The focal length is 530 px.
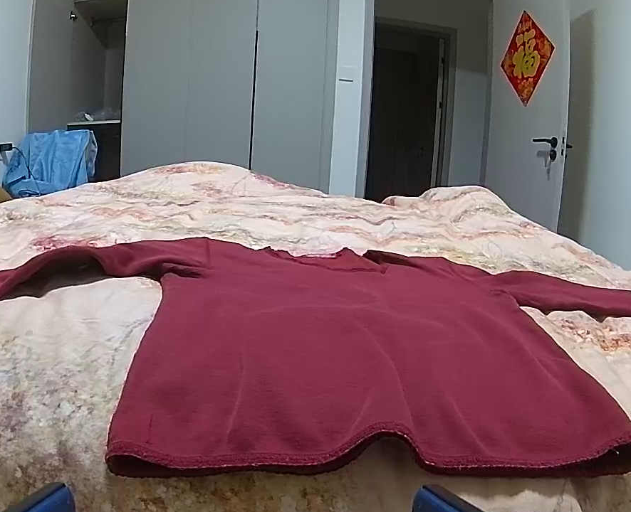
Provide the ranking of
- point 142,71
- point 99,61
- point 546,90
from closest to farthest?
point 546,90, point 142,71, point 99,61

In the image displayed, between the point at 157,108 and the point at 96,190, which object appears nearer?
the point at 96,190

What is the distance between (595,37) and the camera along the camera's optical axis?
8.507ft

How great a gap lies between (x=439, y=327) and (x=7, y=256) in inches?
22.86

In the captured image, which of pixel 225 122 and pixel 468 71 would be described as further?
pixel 468 71

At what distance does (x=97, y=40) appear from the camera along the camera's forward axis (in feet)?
11.69

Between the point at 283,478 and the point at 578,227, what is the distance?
2996 mm

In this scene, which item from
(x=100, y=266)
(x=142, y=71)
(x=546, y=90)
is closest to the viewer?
(x=100, y=266)

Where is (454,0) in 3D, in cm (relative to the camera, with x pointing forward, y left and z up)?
(397.3, -119.7, 217.9)

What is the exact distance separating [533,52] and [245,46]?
1.71 meters

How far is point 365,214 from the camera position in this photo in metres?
1.47

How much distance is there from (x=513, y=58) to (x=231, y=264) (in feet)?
9.38

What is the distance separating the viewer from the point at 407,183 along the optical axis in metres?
4.91

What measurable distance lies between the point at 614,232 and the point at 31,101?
3.36 metres

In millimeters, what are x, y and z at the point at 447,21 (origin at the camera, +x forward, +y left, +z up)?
(4226, -1187, 2085)

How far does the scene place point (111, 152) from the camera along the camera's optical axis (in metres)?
3.31

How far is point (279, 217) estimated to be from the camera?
128.6 centimetres

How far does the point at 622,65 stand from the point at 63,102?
3.38 metres

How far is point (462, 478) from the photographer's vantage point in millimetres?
300

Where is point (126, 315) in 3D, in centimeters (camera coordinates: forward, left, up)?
(44.4, 16.6, -5.0)

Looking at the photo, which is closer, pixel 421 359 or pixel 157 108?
pixel 421 359

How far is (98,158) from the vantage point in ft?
10.78

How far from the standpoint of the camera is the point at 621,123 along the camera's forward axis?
2.41 m
